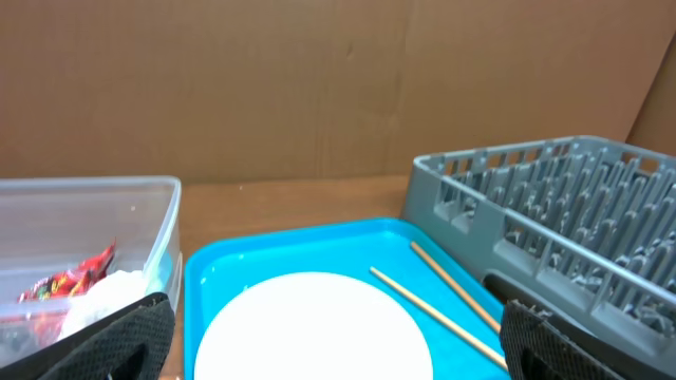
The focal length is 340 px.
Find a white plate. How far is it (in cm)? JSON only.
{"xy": [311, 326], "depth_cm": 32.5}
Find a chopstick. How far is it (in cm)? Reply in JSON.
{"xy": [409, 296], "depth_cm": 36.8}
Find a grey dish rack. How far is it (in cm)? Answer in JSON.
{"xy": [547, 211], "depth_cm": 55.2}
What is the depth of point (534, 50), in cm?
65.9
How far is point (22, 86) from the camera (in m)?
0.474
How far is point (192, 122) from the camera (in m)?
0.552
